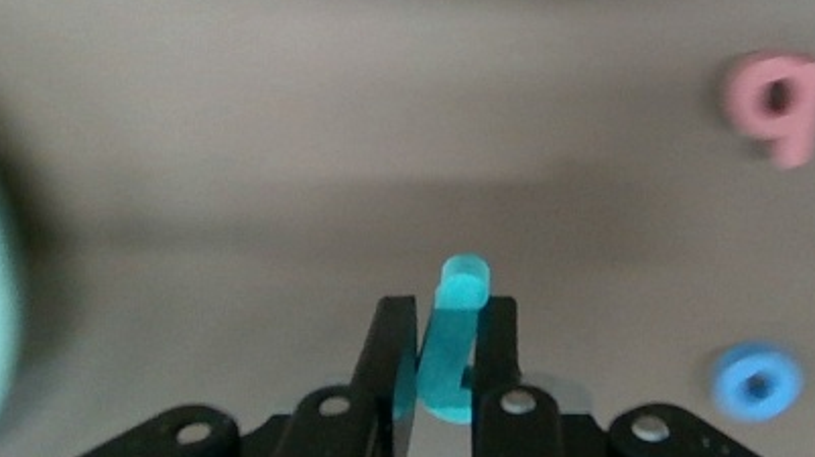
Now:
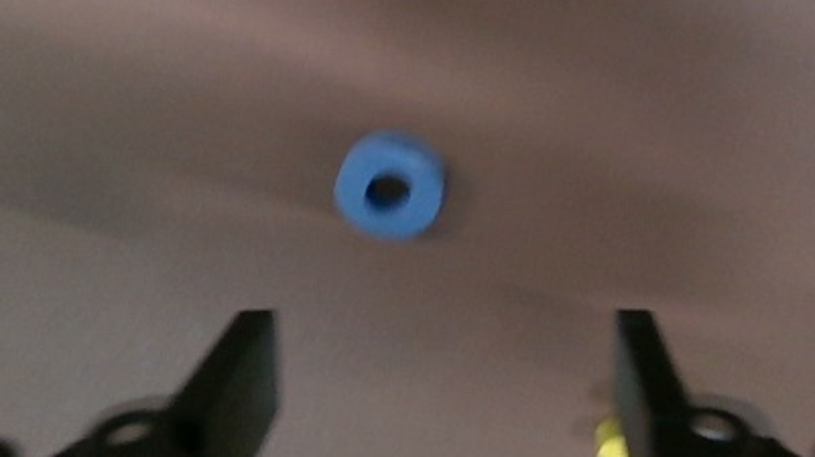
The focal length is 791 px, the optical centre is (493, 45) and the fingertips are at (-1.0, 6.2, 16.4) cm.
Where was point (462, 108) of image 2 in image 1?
[797, 313]
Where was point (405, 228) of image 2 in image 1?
[783, 408]
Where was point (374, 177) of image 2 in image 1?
[747, 378]
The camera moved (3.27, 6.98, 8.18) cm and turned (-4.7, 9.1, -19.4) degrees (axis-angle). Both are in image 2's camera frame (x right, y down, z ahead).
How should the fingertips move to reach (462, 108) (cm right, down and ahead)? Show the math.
In image 1: (797, 313)
Lens distortion: small
With the camera's turn undone = (797, 313) rotated by (4.7, -9.1, 19.4) degrees = (569, 294)
Parallax in y = 294 - 108 = 186 px
Pixels from centre = 294 - 45 = 249 px
Depth = (focal length * move down - pixels from centre * move ahead) / parallax = (791 * 6.98 - 249 * 8.18) / 186 = (5521.18 - 2036.82) / 186 = 3484.36 / 186 = 18.7 cm
Right of the camera = (x - centre x) * depth / focal length = (462 - 493) * 18.7 / 791 = -0.7 cm
Down from the camera = (y - centre y) * depth / focal length = (108 - 45) * 18.7 / 791 = 1.5 cm
Offset = (right, down, depth) - fingertips = (-0.7, 1.5, 18.7) - (-1.0, 6.2, 16.4) = (0.3, -4.7, 2.3) cm
Between the fingers? no
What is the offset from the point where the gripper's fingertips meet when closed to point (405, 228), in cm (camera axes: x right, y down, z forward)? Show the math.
In image 1: (783, 408)
Lens distortion: small
With the camera's turn undone = (783, 408) rotated by (4.7, -9.1, 19.4) degrees = (527, 373)
Parallax in y = 373 - 228 = 145 px
Pixels from centre = 373 - 45 = 328 px
Depth = (focal length * move down - pixels from centre * move ahead) / parallax = (791 * 6.98 - 328 * 8.18) / 145 = (5521.18 - 2683.04) / 145 = 2838.14 / 145 = 19.6 cm
Right of the camera = (x - centre x) * depth / focal length = (405 - 493) * 19.6 / 791 = -2.2 cm
Down from the camera = (y - centre y) * depth / focal length = (228 - 45) * 19.6 / 791 = 4.5 cm
Offset = (right, down, depth) - fingertips = (-2.2, 4.5, 19.6) - (-1.0, 6.2, 16.4) = (-1.2, -1.7, 3.2) cm
Between the fingers? no
